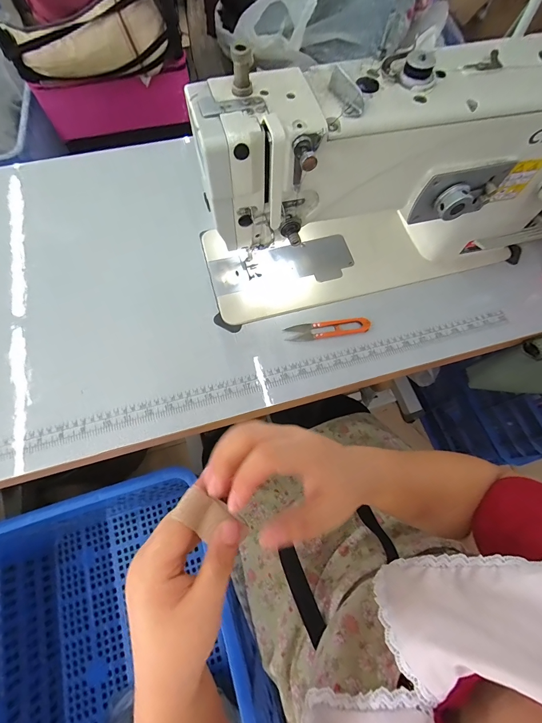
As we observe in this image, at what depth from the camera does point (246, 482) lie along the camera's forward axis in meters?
0.202

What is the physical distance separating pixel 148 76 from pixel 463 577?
3.911 ft

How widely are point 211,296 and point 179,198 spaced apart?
17.6cm

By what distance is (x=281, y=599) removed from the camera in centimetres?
46.8

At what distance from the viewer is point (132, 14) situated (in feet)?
2.348

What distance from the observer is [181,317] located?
1.511ft

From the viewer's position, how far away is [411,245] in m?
0.499

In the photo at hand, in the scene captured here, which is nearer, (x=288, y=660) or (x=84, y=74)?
(x=288, y=660)

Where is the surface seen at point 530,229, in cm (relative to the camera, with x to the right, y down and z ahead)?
(36.9, -18.7, 45.6)

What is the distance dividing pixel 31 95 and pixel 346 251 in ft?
3.344

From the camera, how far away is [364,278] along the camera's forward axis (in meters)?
0.491

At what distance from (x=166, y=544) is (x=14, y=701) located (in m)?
0.643

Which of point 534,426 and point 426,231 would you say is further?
point 534,426

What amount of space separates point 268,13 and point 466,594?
130.5 centimetres

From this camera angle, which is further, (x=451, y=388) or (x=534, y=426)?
(x=451, y=388)

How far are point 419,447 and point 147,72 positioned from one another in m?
1.395

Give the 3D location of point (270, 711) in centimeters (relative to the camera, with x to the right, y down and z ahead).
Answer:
(0.0, 47.1, 43.3)

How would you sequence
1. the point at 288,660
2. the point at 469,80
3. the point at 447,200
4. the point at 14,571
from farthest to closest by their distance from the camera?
the point at 14,571
the point at 288,660
the point at 447,200
the point at 469,80

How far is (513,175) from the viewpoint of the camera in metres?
0.368

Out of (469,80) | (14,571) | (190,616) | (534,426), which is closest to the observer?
(190,616)

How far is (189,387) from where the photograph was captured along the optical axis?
41.8cm

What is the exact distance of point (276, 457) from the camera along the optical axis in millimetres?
207

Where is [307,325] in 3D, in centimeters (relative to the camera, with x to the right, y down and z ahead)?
(5.2, -5.0, 45.1)
